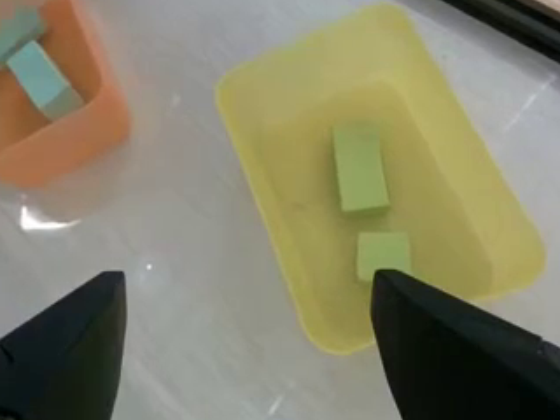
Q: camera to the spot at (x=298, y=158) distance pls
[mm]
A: approx. 406 mm
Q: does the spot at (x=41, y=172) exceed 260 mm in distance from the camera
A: yep
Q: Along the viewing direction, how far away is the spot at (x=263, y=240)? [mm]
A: approx. 394 mm
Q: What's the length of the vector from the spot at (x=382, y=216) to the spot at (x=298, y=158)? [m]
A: approx. 0.071 m
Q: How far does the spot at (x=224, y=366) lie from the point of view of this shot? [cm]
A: approx. 37.2 cm
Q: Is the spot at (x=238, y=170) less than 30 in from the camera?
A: yep
